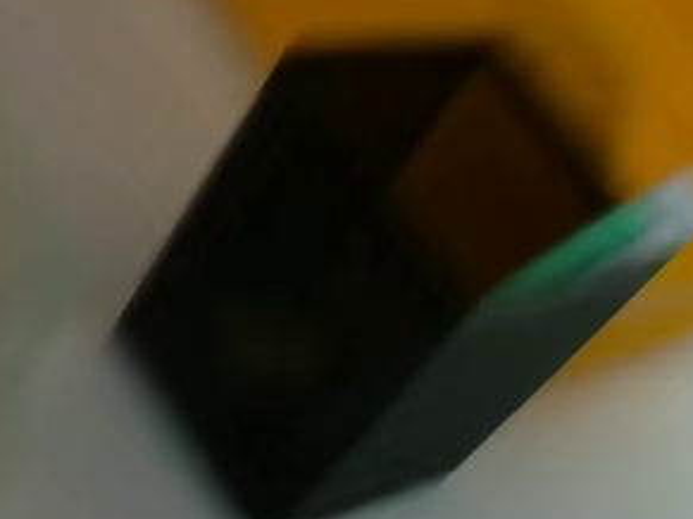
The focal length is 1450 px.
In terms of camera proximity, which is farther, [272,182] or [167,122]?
[167,122]

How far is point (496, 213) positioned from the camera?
0.357 m

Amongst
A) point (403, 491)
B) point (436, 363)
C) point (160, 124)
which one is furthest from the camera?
point (160, 124)

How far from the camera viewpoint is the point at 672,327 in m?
0.466

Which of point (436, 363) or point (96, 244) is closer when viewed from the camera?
point (436, 363)

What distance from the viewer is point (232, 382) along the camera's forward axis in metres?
0.349

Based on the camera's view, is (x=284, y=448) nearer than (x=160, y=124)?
Yes

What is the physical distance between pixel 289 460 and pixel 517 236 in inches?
3.06

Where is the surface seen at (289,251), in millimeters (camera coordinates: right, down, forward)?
(-12, -2, 319)

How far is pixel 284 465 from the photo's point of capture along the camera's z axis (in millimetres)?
343

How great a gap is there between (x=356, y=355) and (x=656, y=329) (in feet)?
0.560

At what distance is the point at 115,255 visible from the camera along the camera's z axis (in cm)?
41.6

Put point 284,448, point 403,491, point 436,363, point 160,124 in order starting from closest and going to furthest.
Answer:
point 436,363
point 284,448
point 403,491
point 160,124

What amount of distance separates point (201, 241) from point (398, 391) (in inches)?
2.54

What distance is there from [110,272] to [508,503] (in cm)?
13.5

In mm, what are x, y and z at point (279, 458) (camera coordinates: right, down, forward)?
(-16, 47, 343)

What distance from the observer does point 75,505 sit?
1.153 ft

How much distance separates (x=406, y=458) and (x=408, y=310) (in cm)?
7.0

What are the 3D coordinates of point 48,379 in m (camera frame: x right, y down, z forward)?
(-0.076, 0.031, 0.374)

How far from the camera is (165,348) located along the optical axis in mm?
366

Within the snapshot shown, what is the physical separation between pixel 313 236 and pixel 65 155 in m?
0.144

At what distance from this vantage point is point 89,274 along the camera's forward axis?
0.406 metres

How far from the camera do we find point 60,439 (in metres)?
0.363
